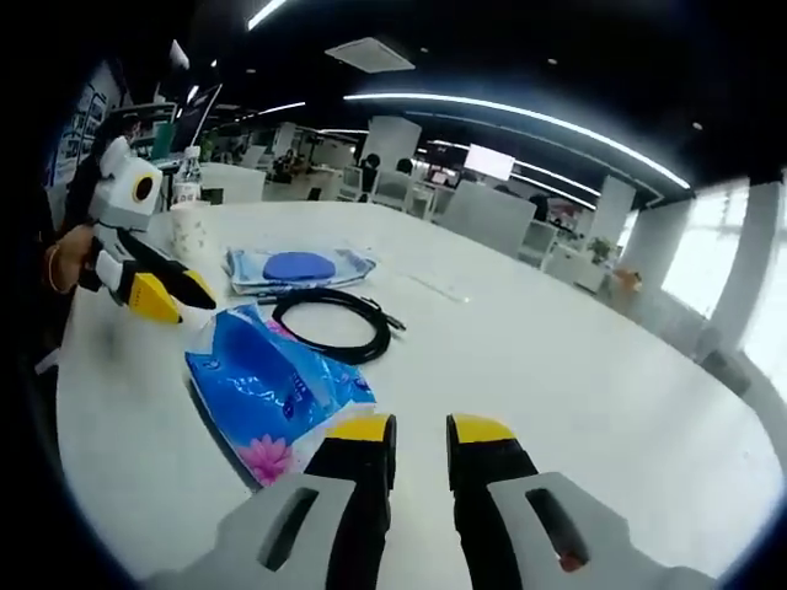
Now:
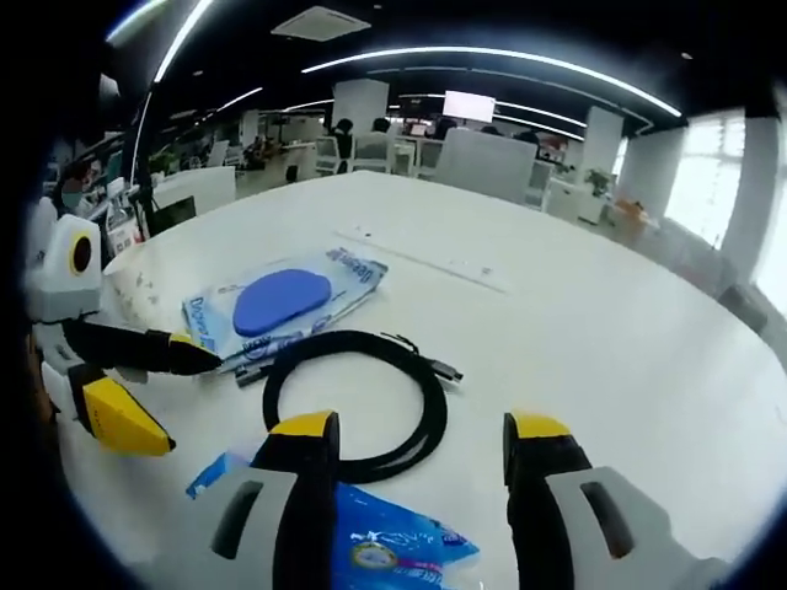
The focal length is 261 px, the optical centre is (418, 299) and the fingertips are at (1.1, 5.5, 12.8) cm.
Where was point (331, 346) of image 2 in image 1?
[324, 297]
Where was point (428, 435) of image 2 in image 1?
[373, 350]
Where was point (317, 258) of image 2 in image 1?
[329, 251]
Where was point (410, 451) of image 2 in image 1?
[360, 353]
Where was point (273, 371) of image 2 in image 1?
[283, 302]
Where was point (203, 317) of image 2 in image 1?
[241, 262]
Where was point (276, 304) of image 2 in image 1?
[295, 268]
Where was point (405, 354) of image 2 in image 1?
[371, 310]
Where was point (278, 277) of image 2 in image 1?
[298, 254]
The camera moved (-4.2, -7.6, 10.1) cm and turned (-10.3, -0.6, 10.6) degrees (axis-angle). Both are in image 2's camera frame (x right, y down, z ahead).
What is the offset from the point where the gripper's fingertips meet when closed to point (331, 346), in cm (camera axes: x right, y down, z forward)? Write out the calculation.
Same point in image 1: (324, 297)
Lens distortion: small
Without the rotation = (324, 297) rotated by (10.3, 0.6, -10.6) degrees = (323, 267)
Disparity in y = 267 - 346 = -79 px
Pixels from centre = 267 - 299 = -32 px
Depth = (focal length × move down - pixels from centre × move ahead) / disparity = (261 × (-7.6) - (-32) × 10.1) / (-79) = (-1983.6 - (-323.2)) / (-79) = -1660.4 / (-79) = 21.0 cm
Right of the camera ≈ -7.4 cm
Down from the camera ≈ 3.9 cm
Offset = (right, down, depth) - fingertips = (-7.4, 3.9, 21.0) - (1.1, 5.5, 12.8) = (-8.5, -1.6, 8.2) cm
Would the fingertips close on that exact spot? no
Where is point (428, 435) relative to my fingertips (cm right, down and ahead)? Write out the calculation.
Same point in image 1: (373, 350)
Lens distortion: too large to triangulate
Depth by eye ≈ 15.3 cm
Right of the camera ≈ 0.7 cm
Down from the camera ≈ 8.8 cm
Offset = (right, down, depth) - fingertips = (0.7, 8.8, 15.3) - (1.1, 5.5, 12.8) = (-0.4, 3.3, 2.5) cm
Would the fingertips close on that exact spot? no
